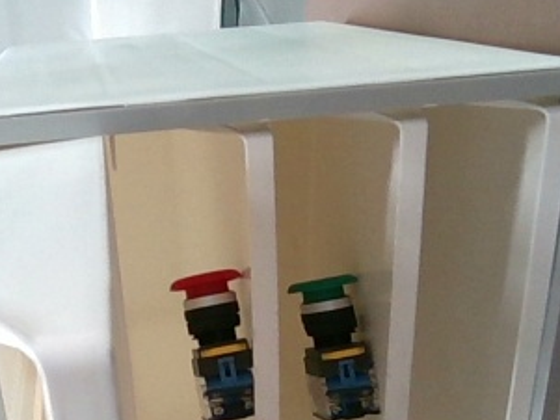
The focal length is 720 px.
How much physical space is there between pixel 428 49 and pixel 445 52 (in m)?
0.021

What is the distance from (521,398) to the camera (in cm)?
38.7

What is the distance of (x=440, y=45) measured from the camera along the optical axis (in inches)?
15.97

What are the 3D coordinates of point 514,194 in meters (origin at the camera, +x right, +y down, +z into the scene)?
(0.112, -0.007, 0.373)

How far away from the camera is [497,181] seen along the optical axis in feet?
1.248

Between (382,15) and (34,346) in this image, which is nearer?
(34,346)

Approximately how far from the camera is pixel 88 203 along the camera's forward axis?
0.189 meters

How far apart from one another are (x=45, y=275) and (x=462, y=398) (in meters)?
0.344

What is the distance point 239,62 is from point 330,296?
0.134 m

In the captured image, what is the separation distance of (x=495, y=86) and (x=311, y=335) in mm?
163

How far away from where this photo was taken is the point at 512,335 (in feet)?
1.259

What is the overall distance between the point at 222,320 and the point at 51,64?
188mm

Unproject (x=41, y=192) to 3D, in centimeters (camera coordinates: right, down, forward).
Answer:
(-6.9, -0.5, 20.3)

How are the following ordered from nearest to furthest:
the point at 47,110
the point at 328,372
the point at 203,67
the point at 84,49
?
the point at 47,110, the point at 203,67, the point at 328,372, the point at 84,49

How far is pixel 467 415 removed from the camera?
1.409 feet

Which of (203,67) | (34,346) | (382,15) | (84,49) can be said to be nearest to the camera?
(34,346)

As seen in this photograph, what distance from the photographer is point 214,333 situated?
0.373 m

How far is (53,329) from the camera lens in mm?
120

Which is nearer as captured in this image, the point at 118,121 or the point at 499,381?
the point at 118,121

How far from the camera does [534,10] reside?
1.290 feet

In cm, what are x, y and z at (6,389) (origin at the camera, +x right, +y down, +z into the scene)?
(-12.5, 8.2, 31.0)

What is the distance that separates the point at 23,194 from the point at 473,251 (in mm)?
271

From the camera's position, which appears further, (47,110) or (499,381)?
(499,381)
